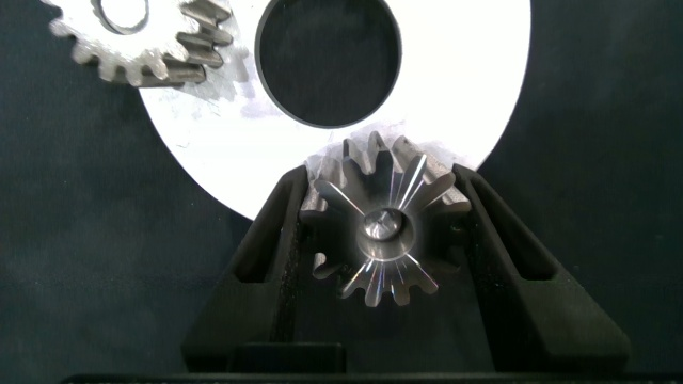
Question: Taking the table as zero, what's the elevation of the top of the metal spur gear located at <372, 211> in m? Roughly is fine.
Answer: It reaches 0.04 m.

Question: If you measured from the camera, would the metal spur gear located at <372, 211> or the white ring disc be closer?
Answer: The metal spur gear, I think.

